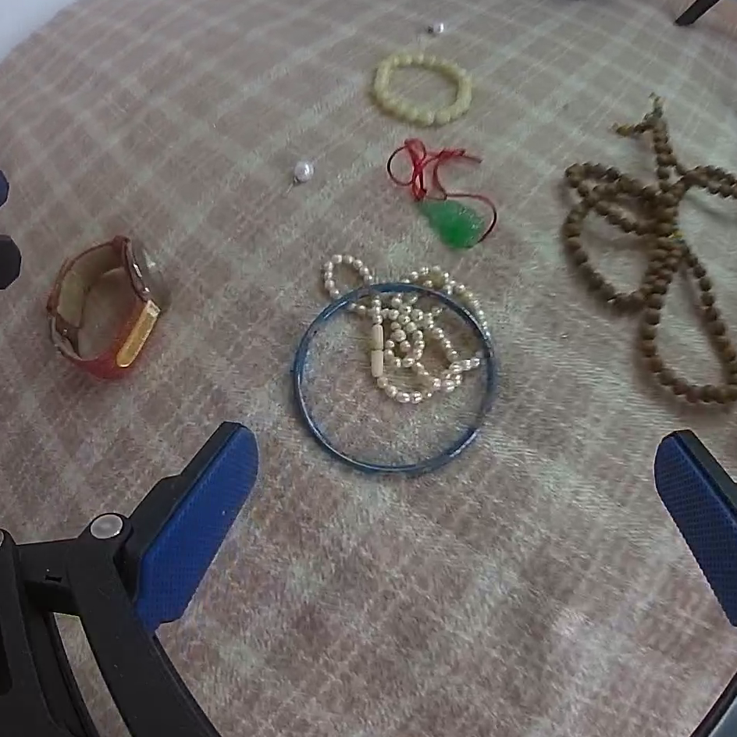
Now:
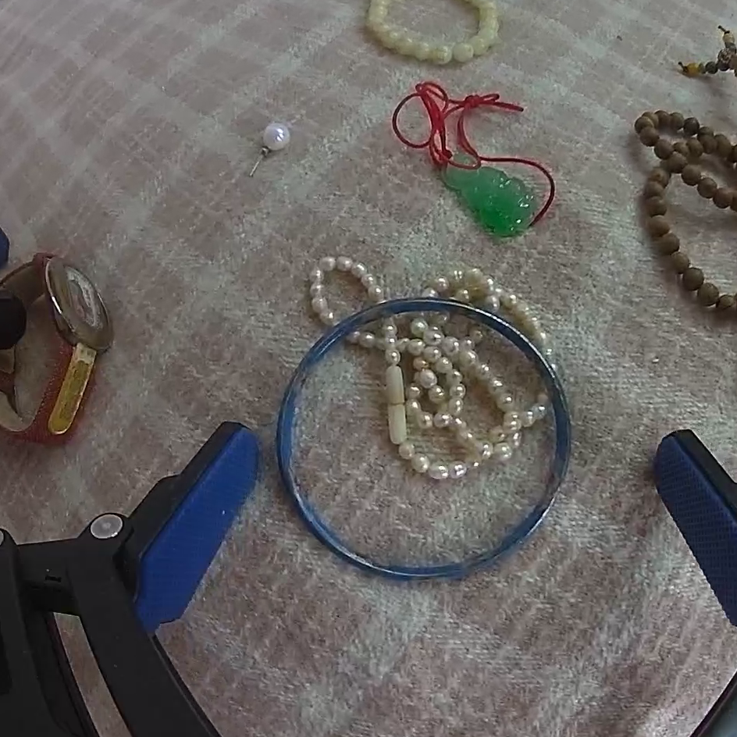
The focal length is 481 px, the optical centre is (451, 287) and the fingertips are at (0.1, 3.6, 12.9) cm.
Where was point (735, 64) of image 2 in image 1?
[653, 125]
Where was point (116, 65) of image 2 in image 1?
[172, 102]
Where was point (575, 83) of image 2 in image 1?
[525, 141]
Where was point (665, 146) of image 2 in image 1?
[585, 188]
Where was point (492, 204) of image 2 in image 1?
[452, 225]
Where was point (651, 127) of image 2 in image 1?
[576, 175]
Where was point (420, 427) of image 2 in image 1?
[392, 367]
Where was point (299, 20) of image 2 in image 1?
[321, 83]
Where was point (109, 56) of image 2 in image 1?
[166, 93]
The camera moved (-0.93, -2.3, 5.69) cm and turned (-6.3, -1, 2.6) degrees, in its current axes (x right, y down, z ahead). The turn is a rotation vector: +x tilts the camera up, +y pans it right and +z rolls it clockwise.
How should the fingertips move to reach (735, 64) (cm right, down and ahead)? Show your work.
Same point in image 1: (653, 125)
Lens distortion: too large to triangulate
Estimated depth ≈ 15.0 cm
Right of the camera ≈ 11.1 cm
Down from the camera ≈ -8.8 cm
Offset = (right, down, depth) − fingertips = (11.1, -8.8, 15.0) − (0.1, 3.6, 12.9) = (11.0, -12.4, 2.1) cm
Between the fingers? no
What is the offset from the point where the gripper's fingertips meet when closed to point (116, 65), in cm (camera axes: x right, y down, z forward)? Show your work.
Same point in image 1: (172, 102)
Lens distortion: too large to triangulate
Estimated depth ≈ 16.6 cm
Right of the camera ≈ -15.6 cm
Down from the camera ≈ -10.3 cm
Offset = (right, down, depth) − fingertips = (-15.6, -10.3, 16.6) − (0.1, 3.6, 12.9) = (-15.7, -13.9, 3.7) cm
Between the fingers? no
